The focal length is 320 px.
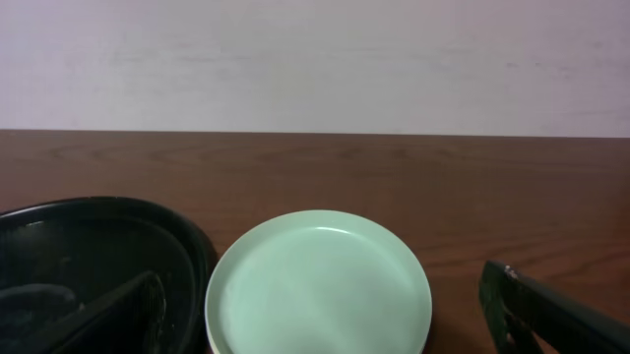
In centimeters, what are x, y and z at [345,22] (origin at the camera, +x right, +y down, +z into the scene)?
(5.2, -24.2, 50.0)

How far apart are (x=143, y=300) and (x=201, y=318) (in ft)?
0.663

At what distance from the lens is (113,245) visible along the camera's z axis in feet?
1.146

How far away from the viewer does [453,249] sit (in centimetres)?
33.9

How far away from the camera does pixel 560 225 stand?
0.367 meters

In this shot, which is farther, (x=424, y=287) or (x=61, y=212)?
(x=61, y=212)

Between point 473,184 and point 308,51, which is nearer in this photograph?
point 473,184

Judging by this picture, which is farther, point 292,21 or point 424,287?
point 292,21

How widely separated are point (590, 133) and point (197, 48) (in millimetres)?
703

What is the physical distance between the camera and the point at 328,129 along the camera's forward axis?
1.956ft

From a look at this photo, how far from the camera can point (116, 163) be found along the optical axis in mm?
520

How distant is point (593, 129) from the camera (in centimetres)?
55.4

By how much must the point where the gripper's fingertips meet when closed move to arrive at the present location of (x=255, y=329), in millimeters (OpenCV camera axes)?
(-46, 91, 164)

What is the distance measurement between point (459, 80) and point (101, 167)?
1.978 ft

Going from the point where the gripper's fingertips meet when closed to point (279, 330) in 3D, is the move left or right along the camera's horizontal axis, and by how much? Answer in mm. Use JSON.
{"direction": "left", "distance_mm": 27}

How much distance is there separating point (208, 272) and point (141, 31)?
456 mm

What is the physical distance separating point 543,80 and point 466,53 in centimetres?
14.0

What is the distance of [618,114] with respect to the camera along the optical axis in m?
0.538

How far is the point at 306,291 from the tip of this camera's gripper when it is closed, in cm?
20.8

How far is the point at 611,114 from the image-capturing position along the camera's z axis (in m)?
0.539

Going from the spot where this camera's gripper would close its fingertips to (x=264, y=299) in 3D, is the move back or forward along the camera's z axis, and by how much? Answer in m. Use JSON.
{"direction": "forward", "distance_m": 0.188}

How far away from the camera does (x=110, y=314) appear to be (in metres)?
0.072

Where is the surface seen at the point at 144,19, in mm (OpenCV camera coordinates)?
(-280, -262, 529)

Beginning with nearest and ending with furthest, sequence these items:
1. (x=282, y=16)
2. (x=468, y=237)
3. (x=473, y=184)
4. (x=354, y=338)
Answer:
(x=354, y=338)
(x=468, y=237)
(x=473, y=184)
(x=282, y=16)

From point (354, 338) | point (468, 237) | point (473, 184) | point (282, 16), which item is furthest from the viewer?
point (282, 16)

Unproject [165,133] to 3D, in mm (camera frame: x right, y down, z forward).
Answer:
(-286, -83, 623)

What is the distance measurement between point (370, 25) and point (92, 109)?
552 millimetres
